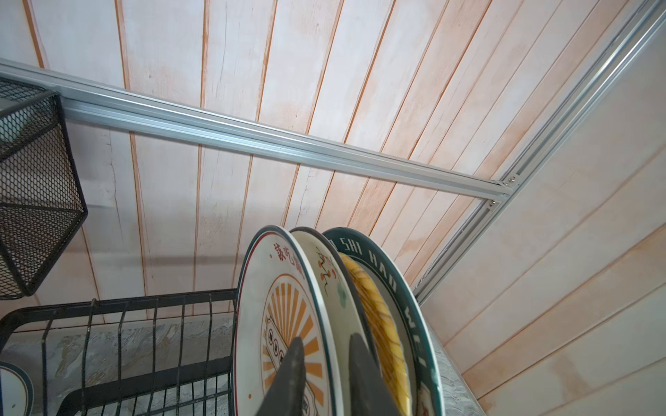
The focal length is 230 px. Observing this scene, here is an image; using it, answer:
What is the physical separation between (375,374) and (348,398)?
47mm

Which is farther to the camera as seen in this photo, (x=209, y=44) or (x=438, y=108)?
(x=438, y=108)

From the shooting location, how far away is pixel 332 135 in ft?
1.218

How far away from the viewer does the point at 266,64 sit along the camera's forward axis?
291 millimetres

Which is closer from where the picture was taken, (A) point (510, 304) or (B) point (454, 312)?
(A) point (510, 304)

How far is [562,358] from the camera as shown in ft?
1.504

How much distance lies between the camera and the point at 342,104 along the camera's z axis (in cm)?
34.8

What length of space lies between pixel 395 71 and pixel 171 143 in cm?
32.6

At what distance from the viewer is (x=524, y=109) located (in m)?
0.449

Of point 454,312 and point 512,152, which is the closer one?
point 512,152

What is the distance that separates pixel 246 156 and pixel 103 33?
0.584ft

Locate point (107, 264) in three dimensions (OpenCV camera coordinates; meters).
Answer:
(-0.346, 0.073, 0.369)

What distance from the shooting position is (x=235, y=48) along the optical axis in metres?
0.273

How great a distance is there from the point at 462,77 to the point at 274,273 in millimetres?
411

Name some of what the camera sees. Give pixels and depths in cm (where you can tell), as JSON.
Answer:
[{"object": "cream floral plate", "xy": [324, 273]}, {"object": "white sunburst plate", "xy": [285, 305], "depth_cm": 18.8}]

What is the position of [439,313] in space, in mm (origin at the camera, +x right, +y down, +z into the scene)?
(338, 276, 694)

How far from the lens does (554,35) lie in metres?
0.378

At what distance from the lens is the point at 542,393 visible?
0.481 metres
